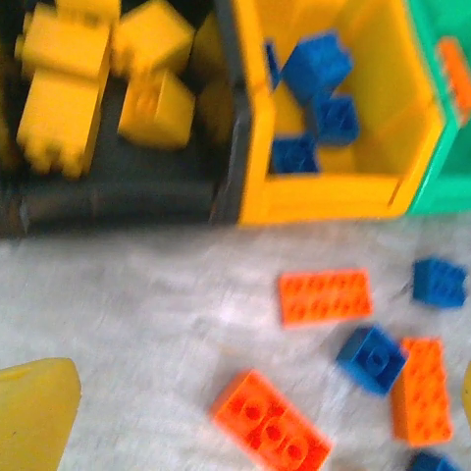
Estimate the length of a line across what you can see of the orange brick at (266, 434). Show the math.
Physical span ≈ 3.2 cm
Endpoints: (251, 453), (292, 406)
Span in the image = √((292 − 251)² + (453 − 406)²) = 62 px
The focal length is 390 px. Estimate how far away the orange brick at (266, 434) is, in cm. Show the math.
Depth = focal length × physical span / span in the image = 390 × 3.2 / 62 = 20.1 cm
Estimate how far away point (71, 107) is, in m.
0.200
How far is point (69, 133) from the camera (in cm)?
19.7
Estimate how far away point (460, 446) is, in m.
0.265
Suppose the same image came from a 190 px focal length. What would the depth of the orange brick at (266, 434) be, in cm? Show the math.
Depth = focal length × physical span / span in the image = 190 × 3.2 / 62 = 9.8 cm
